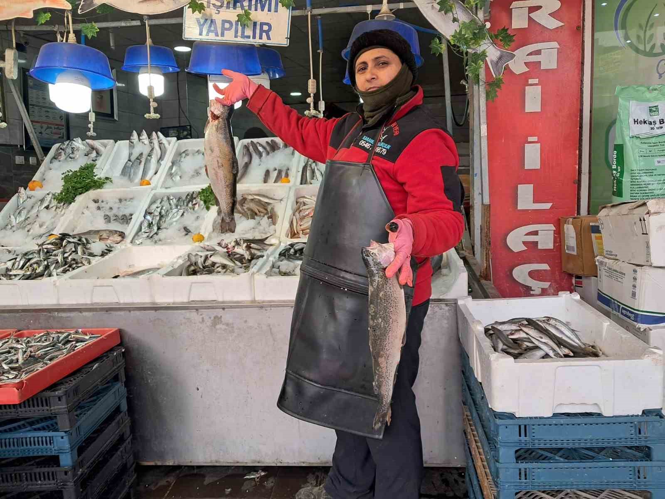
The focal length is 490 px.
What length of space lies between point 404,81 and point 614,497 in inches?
79.4

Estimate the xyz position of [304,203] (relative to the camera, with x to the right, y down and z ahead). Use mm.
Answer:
(-265, -433, 4586)

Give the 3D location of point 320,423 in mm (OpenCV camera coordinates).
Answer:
(-56, 794, 2215)

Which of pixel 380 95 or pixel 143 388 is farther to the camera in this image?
pixel 143 388

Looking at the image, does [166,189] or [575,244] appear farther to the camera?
[166,189]

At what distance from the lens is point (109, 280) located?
323cm

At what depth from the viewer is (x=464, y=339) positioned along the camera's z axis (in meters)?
2.68

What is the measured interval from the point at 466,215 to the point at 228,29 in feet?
15.2

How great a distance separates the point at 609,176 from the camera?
409 centimetres

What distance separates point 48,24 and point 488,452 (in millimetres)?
8757

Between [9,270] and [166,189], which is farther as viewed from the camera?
[166,189]

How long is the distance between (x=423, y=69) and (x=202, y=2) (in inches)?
402

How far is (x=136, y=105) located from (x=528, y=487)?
481 inches

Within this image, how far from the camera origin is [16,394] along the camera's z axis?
2.23 metres

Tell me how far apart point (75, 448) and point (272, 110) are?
2034 millimetres

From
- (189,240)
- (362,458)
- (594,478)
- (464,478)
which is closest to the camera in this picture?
(594,478)

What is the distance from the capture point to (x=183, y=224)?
15.2 feet

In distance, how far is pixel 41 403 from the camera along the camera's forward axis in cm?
237

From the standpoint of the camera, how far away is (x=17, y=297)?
3.33 metres

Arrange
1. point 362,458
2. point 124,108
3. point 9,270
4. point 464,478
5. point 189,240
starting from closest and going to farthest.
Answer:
point 362,458 → point 464,478 → point 9,270 → point 189,240 → point 124,108

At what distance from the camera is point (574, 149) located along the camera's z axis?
3.88 metres

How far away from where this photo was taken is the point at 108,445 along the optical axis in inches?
110

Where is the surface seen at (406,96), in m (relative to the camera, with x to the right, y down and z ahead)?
(0.33, -0.68, 2.17)
